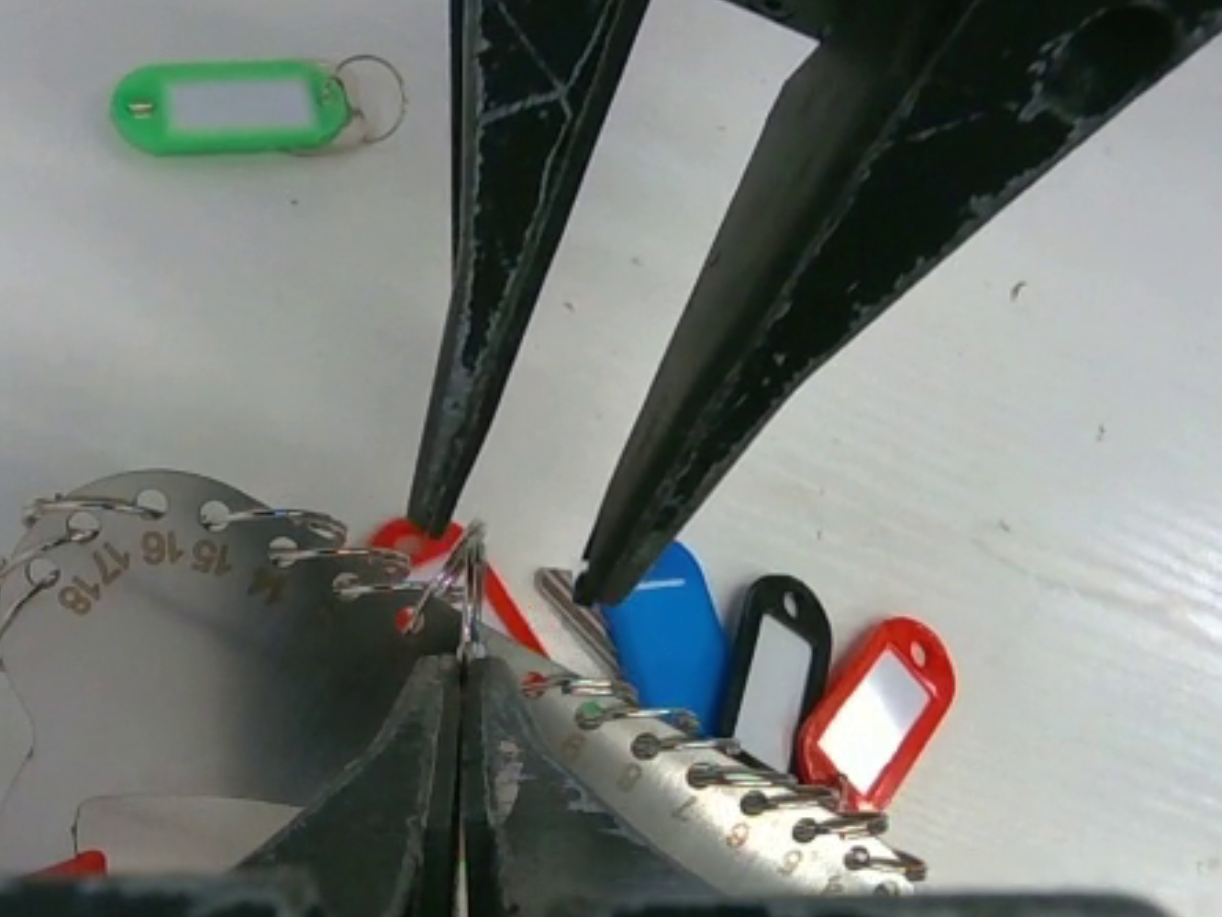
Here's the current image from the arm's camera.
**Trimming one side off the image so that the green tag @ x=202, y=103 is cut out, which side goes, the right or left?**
left

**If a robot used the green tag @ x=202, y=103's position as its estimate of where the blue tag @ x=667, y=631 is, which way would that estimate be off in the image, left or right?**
left

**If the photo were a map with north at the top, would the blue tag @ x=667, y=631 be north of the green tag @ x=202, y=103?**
no

